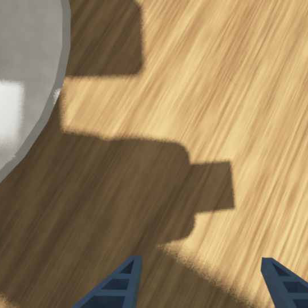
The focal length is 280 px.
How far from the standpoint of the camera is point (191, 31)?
16.2 centimetres

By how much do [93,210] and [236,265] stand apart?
8.5 centimetres

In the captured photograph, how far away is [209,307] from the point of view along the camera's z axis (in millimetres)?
149

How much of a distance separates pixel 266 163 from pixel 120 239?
0.312ft

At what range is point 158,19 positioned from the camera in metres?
0.159

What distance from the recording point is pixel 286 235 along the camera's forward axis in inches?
6.34

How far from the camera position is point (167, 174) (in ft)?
0.498

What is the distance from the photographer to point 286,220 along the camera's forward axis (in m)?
0.162

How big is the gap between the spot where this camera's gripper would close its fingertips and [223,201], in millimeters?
63

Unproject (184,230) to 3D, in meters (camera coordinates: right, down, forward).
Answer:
(0.017, 0.042, 0.151)

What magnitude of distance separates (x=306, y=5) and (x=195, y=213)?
156mm

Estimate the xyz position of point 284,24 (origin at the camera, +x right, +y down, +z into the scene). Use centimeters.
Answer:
(8.4, -8.4, 17.4)

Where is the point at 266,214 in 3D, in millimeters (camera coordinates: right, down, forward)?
(67, 36, 160)

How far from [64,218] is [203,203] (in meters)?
0.073

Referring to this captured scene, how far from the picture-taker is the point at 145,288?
0.144 metres

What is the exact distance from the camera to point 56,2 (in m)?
0.113

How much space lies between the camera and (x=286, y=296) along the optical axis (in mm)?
78

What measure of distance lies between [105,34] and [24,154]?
3.34 inches

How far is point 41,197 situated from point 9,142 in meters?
0.035
